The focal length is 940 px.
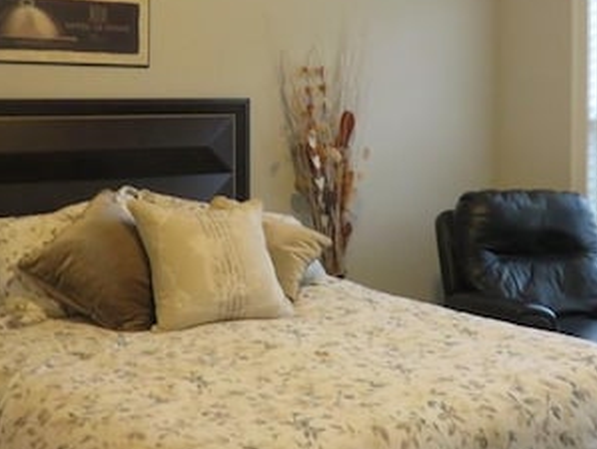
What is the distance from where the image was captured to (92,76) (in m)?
3.69

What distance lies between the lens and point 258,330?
2809mm

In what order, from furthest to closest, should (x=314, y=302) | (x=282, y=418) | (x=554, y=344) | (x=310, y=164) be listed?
1. (x=310, y=164)
2. (x=314, y=302)
3. (x=554, y=344)
4. (x=282, y=418)

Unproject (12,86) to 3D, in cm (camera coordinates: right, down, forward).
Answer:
(-108, -52, 350)

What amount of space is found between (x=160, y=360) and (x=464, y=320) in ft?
3.27

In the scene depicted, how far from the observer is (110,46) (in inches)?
146

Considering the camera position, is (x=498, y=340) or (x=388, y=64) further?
(x=388, y=64)

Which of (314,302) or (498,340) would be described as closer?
(498,340)

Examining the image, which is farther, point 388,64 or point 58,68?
point 388,64

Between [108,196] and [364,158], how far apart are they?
171cm

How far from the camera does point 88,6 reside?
143 inches

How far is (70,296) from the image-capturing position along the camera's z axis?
2.89 meters

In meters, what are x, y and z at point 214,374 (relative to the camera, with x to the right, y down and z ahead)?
(-0.21, 0.37, 2.40)

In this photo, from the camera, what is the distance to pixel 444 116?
16.0 ft

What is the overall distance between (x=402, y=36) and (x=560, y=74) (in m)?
0.84

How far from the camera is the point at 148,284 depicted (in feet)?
9.54

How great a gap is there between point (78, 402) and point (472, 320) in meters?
1.34

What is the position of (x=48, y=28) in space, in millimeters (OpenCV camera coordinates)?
(-963, -754, 3548)

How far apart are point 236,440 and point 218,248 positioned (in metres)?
1.10

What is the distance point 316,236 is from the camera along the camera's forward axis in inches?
134

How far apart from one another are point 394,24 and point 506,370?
2590 millimetres

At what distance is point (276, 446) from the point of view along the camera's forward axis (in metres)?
1.92

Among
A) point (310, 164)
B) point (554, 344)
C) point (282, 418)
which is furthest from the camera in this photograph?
point (310, 164)
